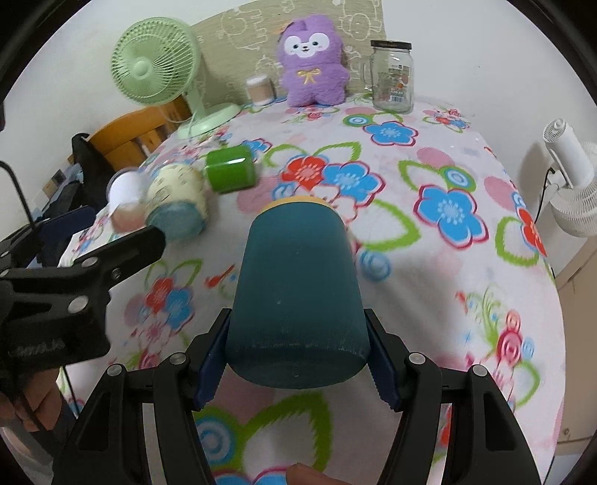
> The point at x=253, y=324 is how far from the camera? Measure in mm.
84 millimeters
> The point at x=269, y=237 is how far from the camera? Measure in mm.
111 millimeters
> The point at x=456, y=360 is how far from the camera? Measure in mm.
114 millimeters
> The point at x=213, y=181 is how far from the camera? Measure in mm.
238 millimeters
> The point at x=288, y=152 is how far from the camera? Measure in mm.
294 millimeters
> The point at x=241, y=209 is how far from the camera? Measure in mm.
238 millimeters
